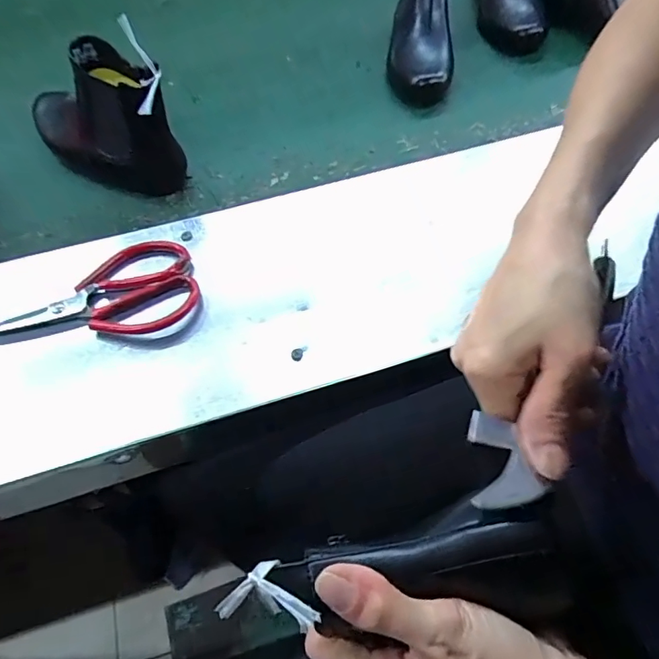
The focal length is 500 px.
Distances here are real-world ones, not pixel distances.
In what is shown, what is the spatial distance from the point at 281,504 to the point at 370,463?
81 mm

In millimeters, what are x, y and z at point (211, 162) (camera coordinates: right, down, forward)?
(-143, -202, 603)

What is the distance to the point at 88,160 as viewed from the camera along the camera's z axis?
0.59 metres

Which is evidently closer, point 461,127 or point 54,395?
point 54,395

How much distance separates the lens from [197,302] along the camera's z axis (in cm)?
46.0

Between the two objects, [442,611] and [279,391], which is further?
[279,391]

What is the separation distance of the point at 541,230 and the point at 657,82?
115 millimetres

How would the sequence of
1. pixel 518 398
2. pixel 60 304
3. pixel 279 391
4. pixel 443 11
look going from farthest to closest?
1. pixel 443 11
2. pixel 60 304
3. pixel 279 391
4. pixel 518 398

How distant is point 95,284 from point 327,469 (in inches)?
10.69

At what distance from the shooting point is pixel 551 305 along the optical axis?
237 millimetres

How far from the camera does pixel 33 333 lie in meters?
0.45

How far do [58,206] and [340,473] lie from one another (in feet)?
1.47

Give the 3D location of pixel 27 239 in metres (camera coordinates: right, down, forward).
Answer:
(-0.336, -0.100, 0.553)

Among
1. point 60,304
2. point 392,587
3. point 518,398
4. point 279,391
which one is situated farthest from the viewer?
point 60,304

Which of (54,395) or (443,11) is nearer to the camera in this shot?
(54,395)

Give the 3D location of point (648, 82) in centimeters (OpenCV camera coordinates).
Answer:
(17.6, -13.6, 27.6)

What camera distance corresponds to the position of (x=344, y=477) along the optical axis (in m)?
0.42

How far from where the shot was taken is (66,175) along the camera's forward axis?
0.61 metres

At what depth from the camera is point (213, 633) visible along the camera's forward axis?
97.9cm

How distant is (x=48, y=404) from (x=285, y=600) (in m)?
0.30

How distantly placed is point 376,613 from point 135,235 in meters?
0.42

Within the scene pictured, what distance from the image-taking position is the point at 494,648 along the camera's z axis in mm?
218

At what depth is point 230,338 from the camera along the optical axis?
437mm
